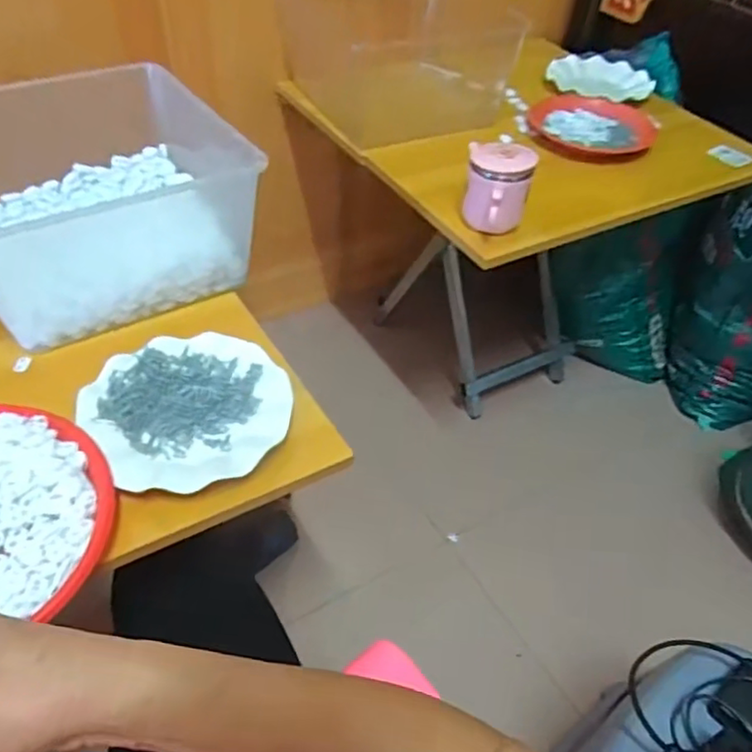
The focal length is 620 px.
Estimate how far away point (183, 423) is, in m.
0.55
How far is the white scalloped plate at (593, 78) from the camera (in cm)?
110.0
